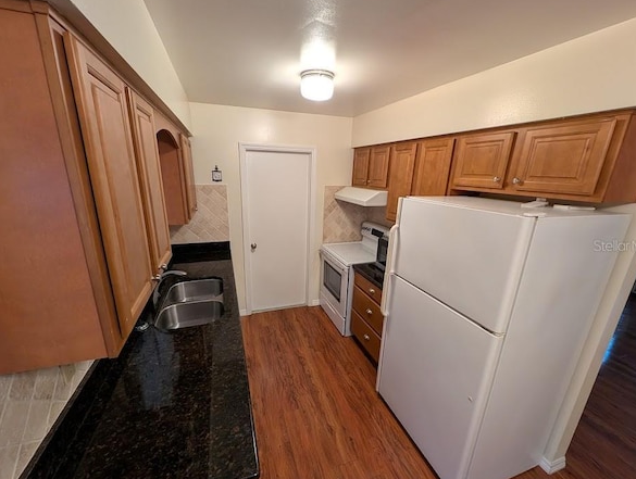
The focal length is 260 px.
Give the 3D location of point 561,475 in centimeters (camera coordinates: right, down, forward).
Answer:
(150, 146, 161)

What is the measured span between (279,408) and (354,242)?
2054 mm

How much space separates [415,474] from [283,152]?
2941mm

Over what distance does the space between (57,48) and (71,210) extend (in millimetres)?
326

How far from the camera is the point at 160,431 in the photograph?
90 centimetres

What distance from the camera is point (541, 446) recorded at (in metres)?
1.63

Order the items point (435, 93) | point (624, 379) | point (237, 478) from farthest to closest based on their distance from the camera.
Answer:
point (624, 379)
point (435, 93)
point (237, 478)

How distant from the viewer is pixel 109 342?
0.67 metres

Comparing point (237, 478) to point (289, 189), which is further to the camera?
point (289, 189)

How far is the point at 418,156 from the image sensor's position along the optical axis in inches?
86.8

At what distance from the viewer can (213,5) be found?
3.58 feet

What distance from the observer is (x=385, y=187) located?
2.61 m

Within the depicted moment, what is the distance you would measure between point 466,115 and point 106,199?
2.01 metres

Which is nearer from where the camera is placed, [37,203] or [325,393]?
[37,203]

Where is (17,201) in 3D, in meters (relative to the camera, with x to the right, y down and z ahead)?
(-0.63, -0.08, 0.53)

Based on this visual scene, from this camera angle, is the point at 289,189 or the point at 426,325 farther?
the point at 289,189

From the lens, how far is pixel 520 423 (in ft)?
4.76

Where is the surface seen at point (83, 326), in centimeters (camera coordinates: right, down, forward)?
(-60, 22, 64)

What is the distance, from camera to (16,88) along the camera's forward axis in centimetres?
50

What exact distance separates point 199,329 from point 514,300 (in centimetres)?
162

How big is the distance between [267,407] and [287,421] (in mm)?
201

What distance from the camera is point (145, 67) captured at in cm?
104

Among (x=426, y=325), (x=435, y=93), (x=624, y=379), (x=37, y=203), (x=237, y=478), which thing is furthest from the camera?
(x=624, y=379)
